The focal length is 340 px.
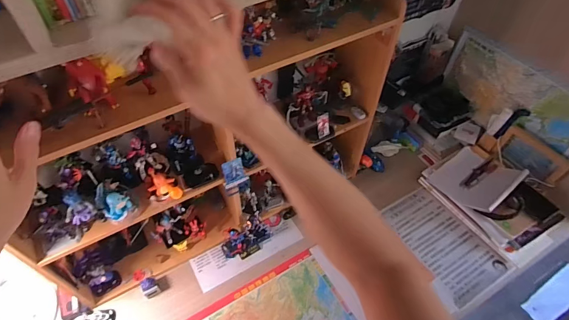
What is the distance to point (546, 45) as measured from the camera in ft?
2.873

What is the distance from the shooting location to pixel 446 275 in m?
0.889

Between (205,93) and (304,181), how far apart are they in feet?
0.447

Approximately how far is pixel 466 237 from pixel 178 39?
0.911m

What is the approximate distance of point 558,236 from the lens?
3.090 ft

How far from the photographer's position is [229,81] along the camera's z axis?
0.329 metres

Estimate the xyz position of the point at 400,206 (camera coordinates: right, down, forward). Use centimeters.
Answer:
(32.6, 13.1, 100.9)

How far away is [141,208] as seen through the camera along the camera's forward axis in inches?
26.50

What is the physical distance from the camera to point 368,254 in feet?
1.195

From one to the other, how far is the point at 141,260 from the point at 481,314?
164.4 centimetres

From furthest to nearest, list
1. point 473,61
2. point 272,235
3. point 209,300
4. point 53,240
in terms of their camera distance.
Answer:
1. point 473,61
2. point 272,235
3. point 209,300
4. point 53,240

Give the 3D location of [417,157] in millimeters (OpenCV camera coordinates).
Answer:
(407, -8, 1094)

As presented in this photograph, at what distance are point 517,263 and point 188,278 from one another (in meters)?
0.823

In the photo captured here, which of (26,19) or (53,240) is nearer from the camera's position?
(26,19)

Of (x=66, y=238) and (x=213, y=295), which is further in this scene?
(x=213, y=295)

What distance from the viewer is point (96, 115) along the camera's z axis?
0.485 m

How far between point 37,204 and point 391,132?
96.1cm

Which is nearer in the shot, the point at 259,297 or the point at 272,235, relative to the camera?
the point at 259,297

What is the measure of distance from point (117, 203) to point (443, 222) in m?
0.831

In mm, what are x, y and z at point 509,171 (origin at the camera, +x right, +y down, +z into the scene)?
(611, 31, 992)

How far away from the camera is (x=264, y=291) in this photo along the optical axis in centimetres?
85.3

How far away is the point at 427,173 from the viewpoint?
102.0 centimetres

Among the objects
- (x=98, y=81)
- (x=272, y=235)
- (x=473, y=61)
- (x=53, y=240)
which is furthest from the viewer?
(x=473, y=61)
